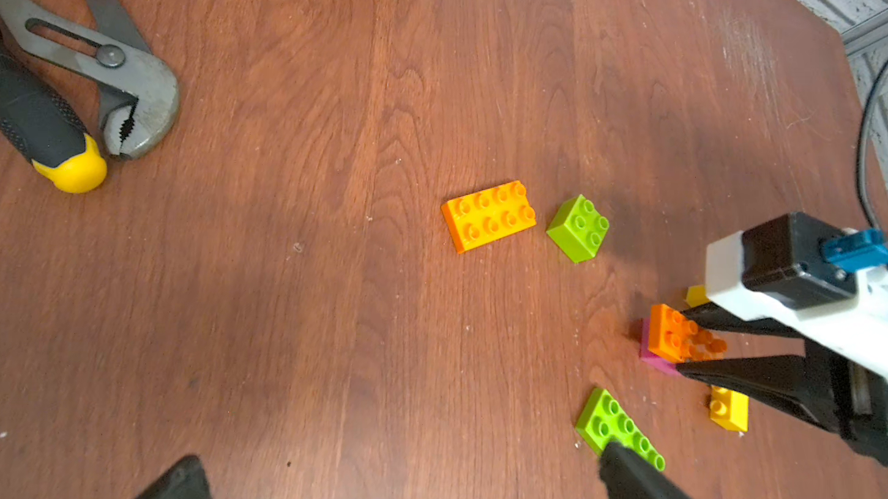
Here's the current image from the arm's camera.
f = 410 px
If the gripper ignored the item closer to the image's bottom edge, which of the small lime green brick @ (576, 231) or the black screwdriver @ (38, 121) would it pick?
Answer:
the black screwdriver
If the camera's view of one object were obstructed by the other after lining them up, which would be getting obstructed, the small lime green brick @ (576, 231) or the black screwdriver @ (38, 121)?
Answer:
the small lime green brick
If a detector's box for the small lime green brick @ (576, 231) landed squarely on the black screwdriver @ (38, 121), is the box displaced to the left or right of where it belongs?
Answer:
left
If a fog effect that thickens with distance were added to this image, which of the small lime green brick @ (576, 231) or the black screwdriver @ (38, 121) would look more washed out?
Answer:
the small lime green brick
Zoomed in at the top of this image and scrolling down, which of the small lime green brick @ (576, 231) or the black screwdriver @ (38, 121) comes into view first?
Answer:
the black screwdriver
